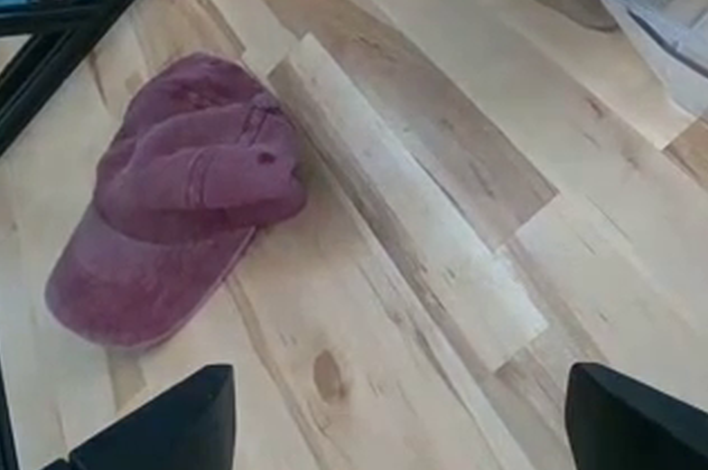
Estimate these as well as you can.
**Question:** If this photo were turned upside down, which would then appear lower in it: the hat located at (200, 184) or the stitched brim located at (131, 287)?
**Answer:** the hat

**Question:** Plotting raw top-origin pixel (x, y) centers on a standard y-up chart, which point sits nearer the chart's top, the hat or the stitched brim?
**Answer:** the stitched brim

